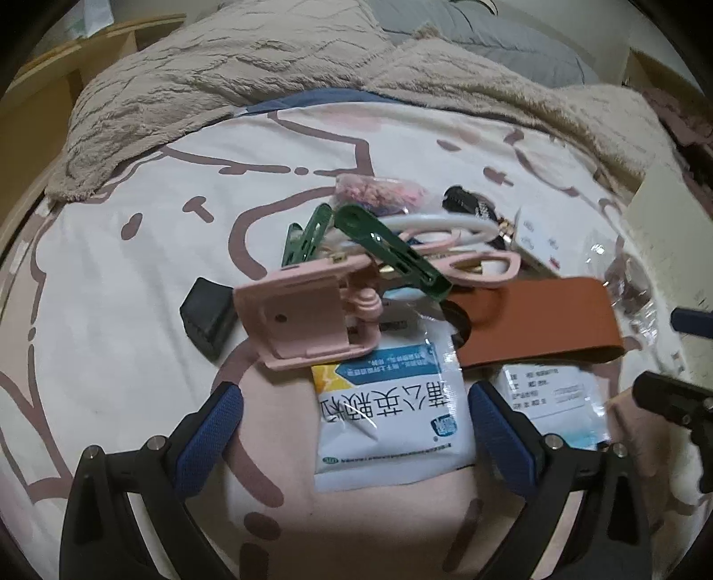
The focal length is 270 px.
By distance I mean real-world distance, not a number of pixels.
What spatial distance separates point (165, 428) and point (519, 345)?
16.6 cm

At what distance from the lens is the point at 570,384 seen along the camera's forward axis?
9.6 cm

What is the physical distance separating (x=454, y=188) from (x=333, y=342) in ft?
0.489

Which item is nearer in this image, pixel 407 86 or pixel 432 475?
pixel 432 475

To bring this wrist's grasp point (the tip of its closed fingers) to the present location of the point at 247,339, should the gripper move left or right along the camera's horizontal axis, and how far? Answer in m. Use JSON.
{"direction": "left", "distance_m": 0.051}

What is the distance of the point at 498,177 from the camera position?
0.205 metres

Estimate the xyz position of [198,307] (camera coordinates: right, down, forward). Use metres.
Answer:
(-0.069, 0.000, 0.109)

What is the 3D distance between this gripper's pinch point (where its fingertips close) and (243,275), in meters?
0.080

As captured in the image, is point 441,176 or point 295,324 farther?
point 441,176

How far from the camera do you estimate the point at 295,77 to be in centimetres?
30.2

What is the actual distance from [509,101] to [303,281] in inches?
15.68

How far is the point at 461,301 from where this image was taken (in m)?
0.127

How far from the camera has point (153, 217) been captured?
0.160 meters

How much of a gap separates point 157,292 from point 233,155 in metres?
0.156

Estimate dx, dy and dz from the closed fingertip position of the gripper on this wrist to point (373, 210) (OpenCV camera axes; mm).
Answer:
(12, -92, 28)

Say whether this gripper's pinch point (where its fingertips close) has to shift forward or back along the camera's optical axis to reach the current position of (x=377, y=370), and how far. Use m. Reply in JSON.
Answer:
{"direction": "back", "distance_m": 0.021}

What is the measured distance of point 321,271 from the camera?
88 mm

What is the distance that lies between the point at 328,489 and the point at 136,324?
13.1 cm

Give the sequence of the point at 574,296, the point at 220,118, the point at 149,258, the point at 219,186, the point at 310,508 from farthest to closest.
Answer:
the point at 220,118 > the point at 219,186 > the point at 149,258 > the point at 574,296 > the point at 310,508

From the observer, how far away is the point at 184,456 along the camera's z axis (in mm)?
61

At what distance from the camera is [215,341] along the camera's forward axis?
0.356ft

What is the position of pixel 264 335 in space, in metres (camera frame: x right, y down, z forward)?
(-0.035, 0.012, 0.103)

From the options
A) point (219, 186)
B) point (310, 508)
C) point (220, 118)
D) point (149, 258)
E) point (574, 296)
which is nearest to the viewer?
point (310, 508)

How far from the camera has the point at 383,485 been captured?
9.3 cm

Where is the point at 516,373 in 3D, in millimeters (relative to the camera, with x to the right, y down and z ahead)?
(74, 31, 107)

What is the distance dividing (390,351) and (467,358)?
1.38 inches

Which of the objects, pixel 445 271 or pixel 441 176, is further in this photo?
pixel 441 176
